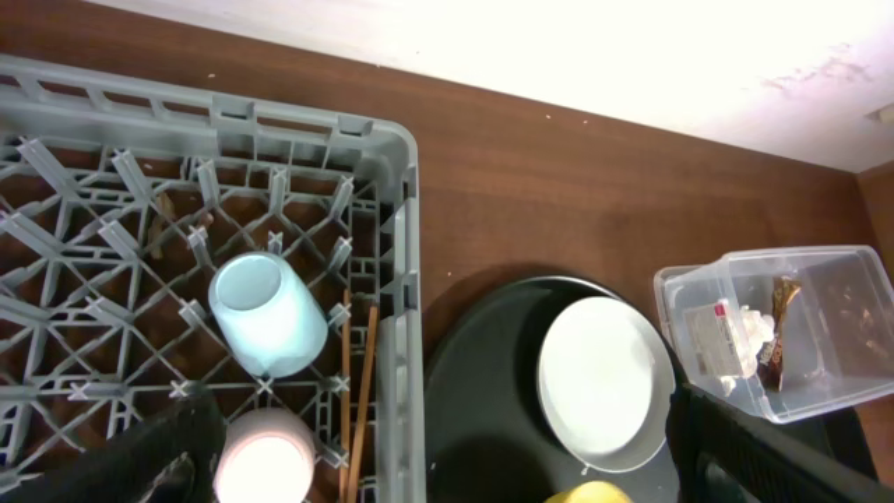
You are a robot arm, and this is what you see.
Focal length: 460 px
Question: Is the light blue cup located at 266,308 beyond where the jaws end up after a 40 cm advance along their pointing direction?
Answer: no

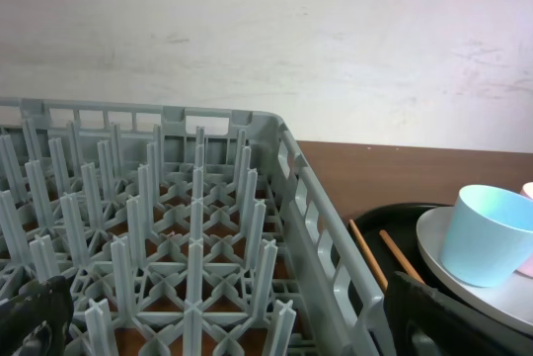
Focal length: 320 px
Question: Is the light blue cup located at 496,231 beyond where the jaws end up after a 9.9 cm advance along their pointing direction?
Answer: yes

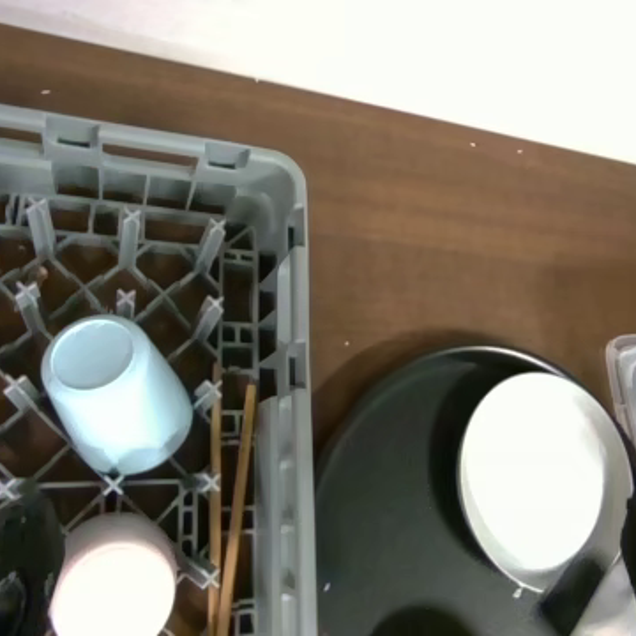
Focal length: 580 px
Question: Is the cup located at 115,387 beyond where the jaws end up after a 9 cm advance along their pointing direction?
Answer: yes

